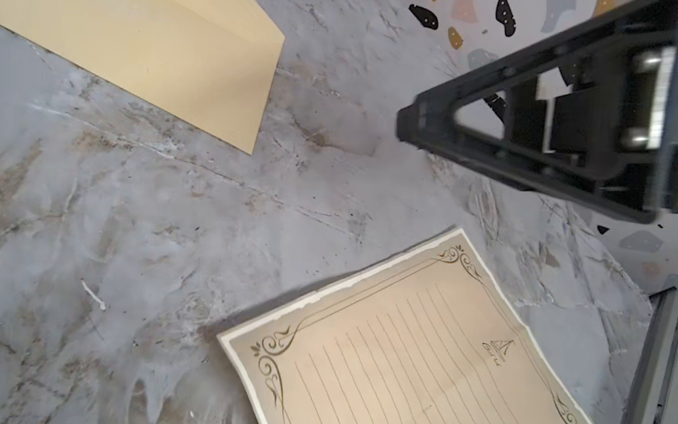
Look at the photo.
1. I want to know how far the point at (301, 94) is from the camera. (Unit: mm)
396 millimeters
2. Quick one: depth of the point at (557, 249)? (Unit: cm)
50.0 centimeters
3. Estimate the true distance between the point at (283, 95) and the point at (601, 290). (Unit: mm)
374 millimeters
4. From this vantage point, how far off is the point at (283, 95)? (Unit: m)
0.381 meters
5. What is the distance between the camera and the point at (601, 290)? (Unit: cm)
50.7 centimeters
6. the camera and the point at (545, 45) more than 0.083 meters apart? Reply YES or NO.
YES
